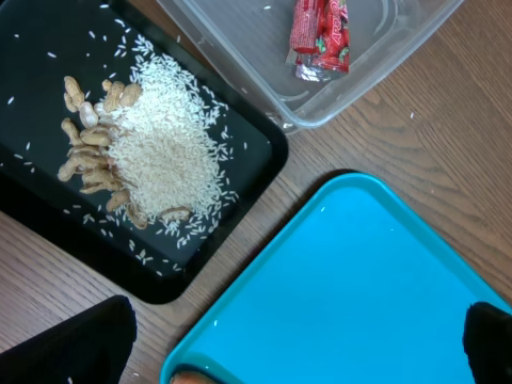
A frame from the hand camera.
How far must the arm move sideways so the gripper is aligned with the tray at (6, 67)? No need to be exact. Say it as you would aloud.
Left by two hundred forty-four millimetres
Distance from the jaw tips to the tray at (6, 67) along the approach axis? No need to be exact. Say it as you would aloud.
Two hundred thirty-one millimetres
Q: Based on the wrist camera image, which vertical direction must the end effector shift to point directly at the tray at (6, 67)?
Up
